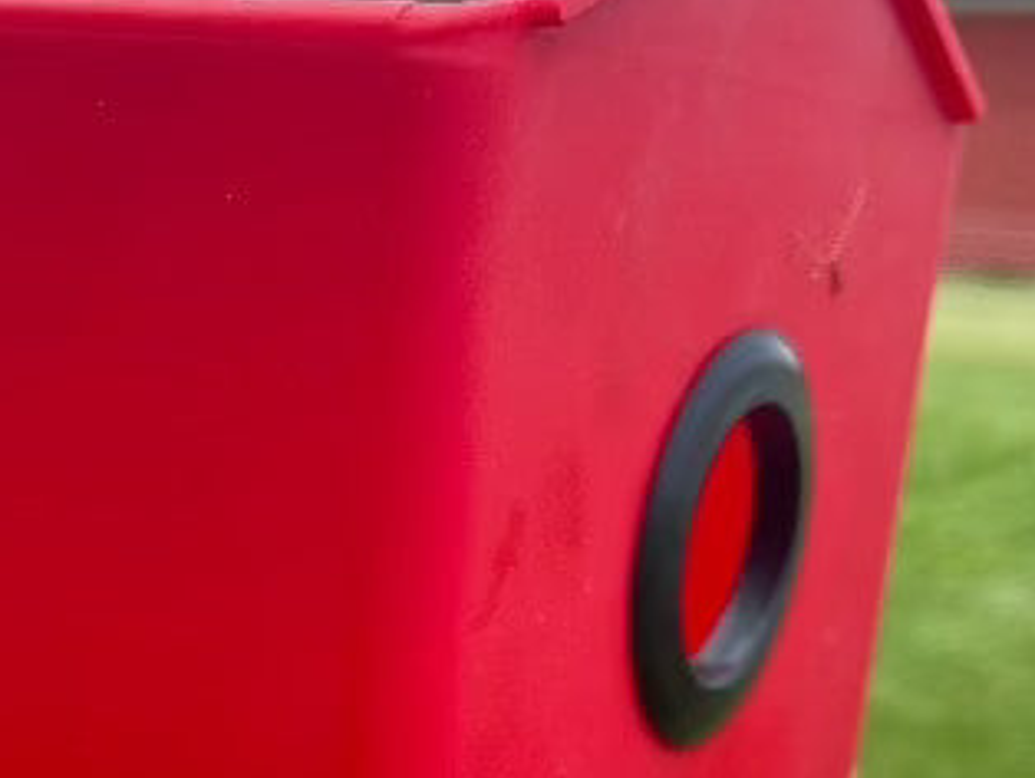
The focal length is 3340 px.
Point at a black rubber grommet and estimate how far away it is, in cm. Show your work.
Location: (766, 562)
Edge pixels: (677, 743), (766, 334)
Size in pixels = √((766 − 677)² + (743 − 334)²) = 419 px
Real size ≈ 5.2 cm
Distance = focal length × real size ÷ size in pixels = 3340 × 5.2 ÷ 419 = 41.5 cm
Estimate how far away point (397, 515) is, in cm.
35.6
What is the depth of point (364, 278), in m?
0.35
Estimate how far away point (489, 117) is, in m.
0.35
